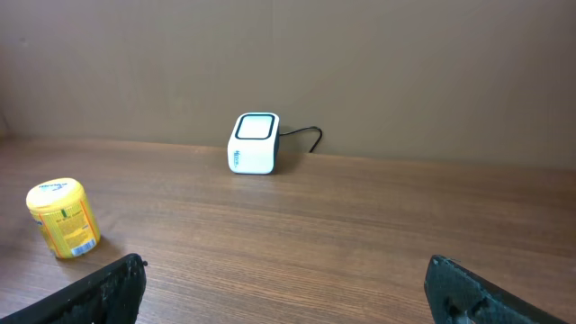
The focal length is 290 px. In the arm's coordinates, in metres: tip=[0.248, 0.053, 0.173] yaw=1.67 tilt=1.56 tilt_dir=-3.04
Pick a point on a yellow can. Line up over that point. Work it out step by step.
Yellow can: pixel (57, 201)
Going straight down, the gripper lands: below the picture
Error right in the picture ≈ -0.271 m
Error up in the picture ≈ 0.211 m
Picture right, in the arm's axes = (cos(yaw), sin(yaw)) = (cos(1.67), sin(1.67)) = (-0.099, 0.995)
Picture up, in the arm's axes = (-sin(yaw), cos(yaw)) = (-0.995, -0.099)
Move = error right × picture right + error up × picture up = -0.271 × (-0.099, 0.995) + 0.211 × (-0.995, -0.099) = (-0.183, -0.291) m
Target = tip + move = (0.248, 0.053) + (-0.183, -0.291) = (0.065, -0.238) m
Distance to move = √((-0.183)² + (-0.291)²) = 0.344 m
Lined up to begin with (within 0.02 m)? 0.344 ≥ 0.02, so no
